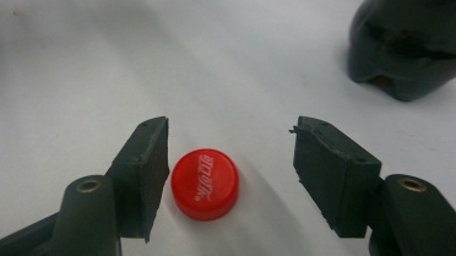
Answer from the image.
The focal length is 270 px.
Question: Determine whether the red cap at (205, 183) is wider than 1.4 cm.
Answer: Yep

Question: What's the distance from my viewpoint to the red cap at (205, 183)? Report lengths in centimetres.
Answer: Maybe 11.5 cm.

